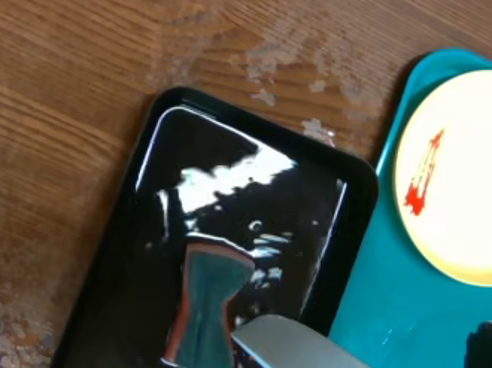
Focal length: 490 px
The blue plate near [412, 312] sits on which side of the fingers, left or right? -> right
Determine the axial distance between the fingertips and the blue plate near [412, 312]. (in centimeters) -> 25.7 cm
Is the tool tip left of the pale yellow plate near [488, 166]? Return a boolean. -> true
From the camera, how far is the pale yellow plate near [488, 166], in centimeters? -> 43.8 cm
